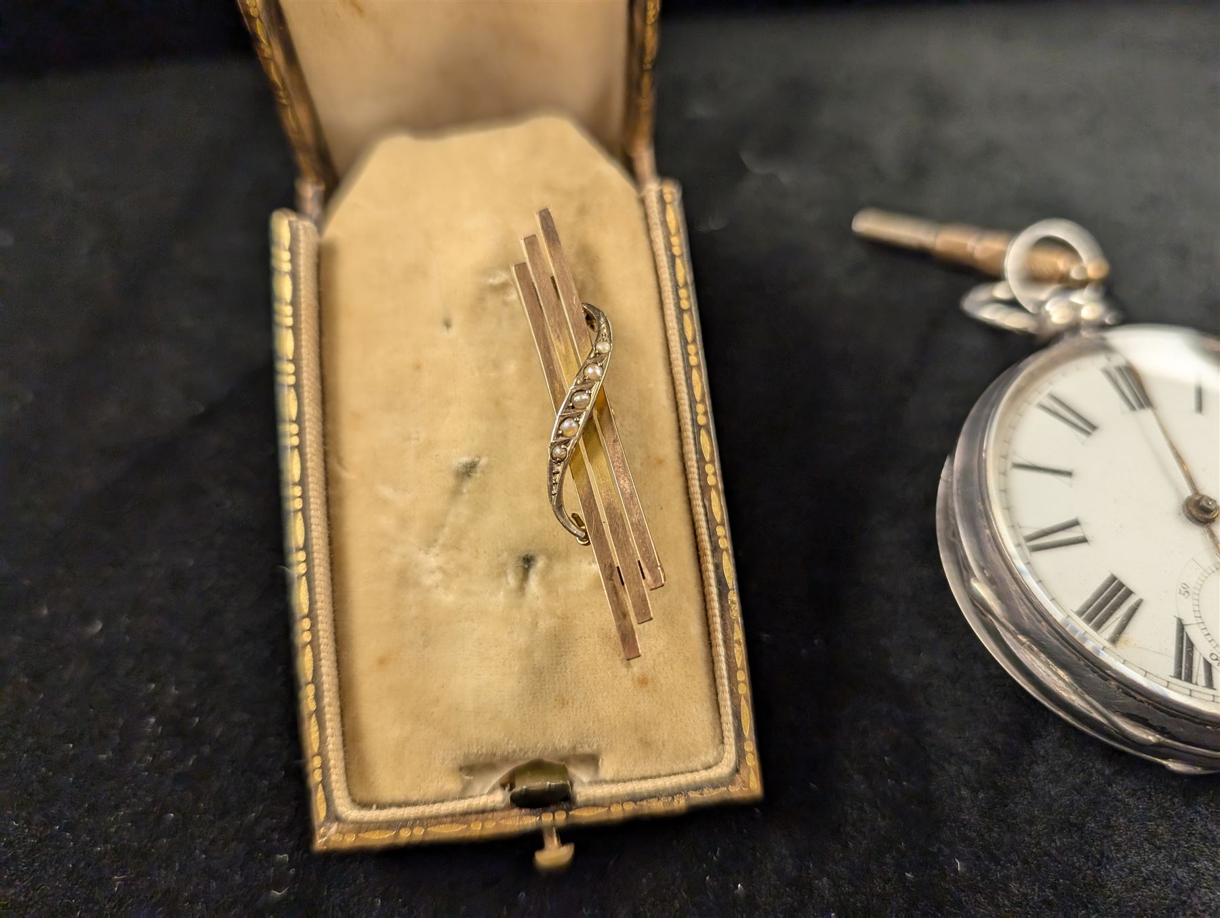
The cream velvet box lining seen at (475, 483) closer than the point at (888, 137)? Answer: yes
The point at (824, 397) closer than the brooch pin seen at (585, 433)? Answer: no
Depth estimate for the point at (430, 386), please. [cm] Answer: 10.5 cm
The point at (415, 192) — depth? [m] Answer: 0.112 m
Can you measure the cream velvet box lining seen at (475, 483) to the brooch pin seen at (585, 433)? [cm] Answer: 1.4 cm
